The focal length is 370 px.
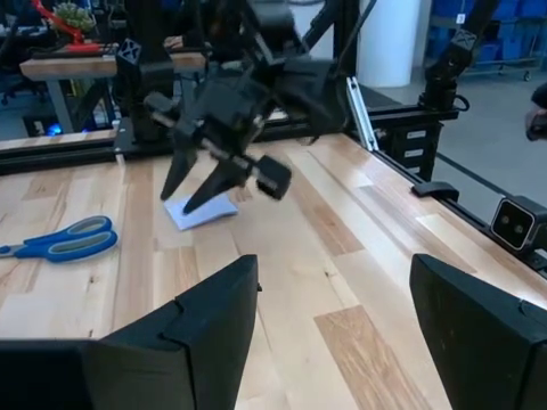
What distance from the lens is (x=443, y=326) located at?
82 mm

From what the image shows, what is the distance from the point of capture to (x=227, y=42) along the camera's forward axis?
42.8 centimetres

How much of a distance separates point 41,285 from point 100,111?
2.789 meters

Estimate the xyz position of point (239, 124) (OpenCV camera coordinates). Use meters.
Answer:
(-0.033, -0.082, 0.384)

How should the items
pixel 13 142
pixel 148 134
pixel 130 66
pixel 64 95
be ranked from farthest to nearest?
pixel 64 95, pixel 13 142, pixel 148 134, pixel 130 66

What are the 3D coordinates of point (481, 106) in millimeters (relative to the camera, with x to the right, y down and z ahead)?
(2436, -1156, 4122)

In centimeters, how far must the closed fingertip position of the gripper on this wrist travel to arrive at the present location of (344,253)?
29.8

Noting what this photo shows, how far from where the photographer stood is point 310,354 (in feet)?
0.938

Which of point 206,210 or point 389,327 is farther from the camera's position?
point 206,210

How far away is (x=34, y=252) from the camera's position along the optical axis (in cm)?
41.3

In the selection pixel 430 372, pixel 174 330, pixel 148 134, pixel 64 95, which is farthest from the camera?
pixel 64 95

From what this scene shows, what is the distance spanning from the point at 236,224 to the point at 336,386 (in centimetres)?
24.1

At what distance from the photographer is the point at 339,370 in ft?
0.892

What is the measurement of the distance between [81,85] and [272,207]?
2190mm

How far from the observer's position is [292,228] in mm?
447

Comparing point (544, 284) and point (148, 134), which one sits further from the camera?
point (148, 134)

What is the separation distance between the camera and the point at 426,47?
15.874 ft

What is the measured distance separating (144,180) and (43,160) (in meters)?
0.186

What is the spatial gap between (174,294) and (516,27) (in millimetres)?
6026

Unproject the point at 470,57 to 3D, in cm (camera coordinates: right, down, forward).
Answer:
(38.9, -29.2, 69.7)

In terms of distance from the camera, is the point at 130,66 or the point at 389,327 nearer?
the point at 389,327

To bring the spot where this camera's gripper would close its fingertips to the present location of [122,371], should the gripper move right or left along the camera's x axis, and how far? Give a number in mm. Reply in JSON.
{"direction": "left", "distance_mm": 36}

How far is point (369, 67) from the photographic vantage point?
4.568m

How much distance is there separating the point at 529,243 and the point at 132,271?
0.411 m

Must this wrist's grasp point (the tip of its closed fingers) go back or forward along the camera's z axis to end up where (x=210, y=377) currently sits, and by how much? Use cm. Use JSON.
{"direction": "back", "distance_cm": 3.8}

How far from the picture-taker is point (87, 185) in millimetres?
578

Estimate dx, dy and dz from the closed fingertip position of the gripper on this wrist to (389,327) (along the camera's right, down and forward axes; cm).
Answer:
(7.9, 8.4, 19.7)
